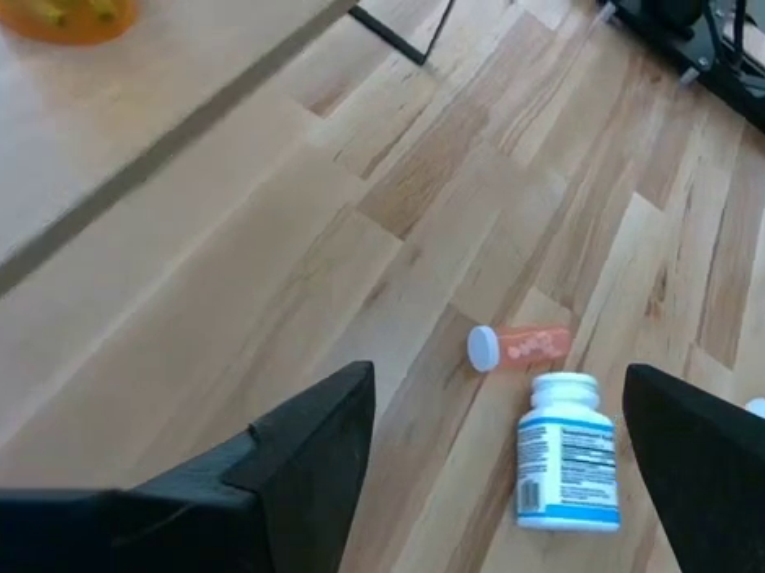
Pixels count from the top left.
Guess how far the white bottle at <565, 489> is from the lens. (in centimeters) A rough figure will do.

I'd estimate 27 centimeters.

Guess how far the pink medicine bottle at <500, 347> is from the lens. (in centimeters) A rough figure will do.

I'd estimate 33 centimeters.

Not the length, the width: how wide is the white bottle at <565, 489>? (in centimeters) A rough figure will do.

My estimate is 5 centimeters.

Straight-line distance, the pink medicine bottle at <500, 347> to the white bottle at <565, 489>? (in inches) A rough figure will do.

It comes to 4 inches.

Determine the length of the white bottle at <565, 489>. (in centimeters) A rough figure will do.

I'd guess 8 centimeters.

